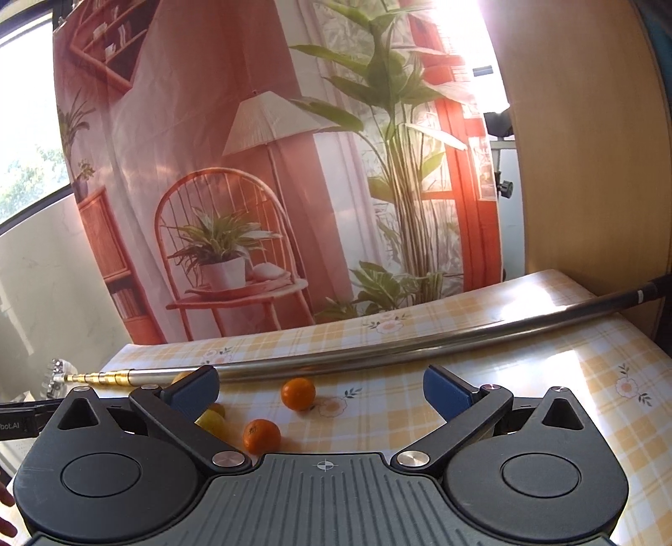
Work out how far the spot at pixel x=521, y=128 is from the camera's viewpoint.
41.3 cm
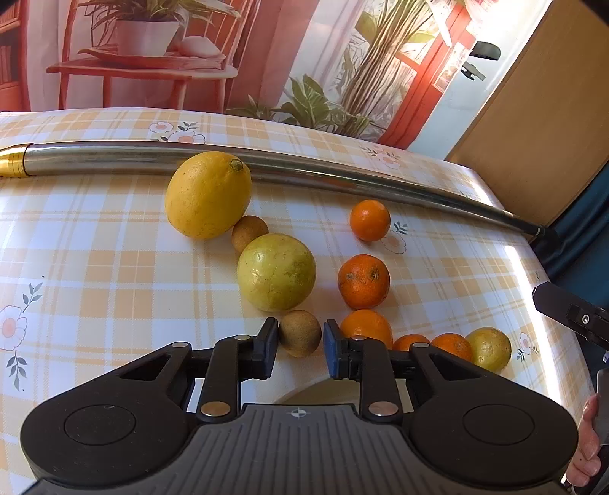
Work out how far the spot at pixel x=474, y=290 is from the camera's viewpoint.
27.1 cm
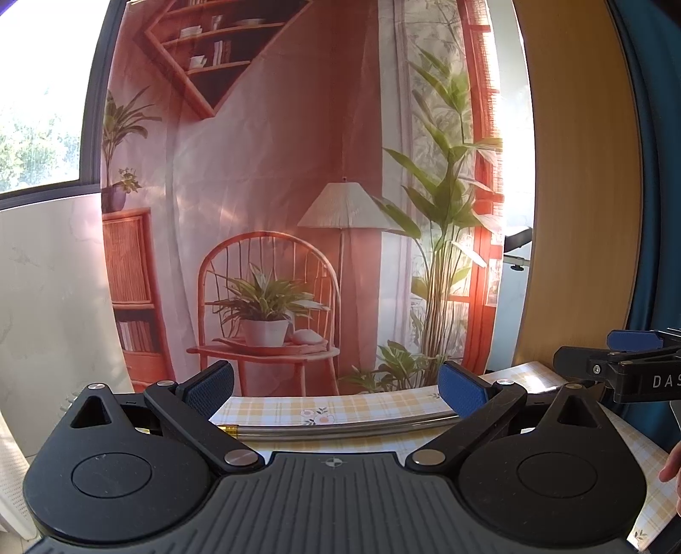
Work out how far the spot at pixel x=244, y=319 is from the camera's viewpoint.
89.4 cm
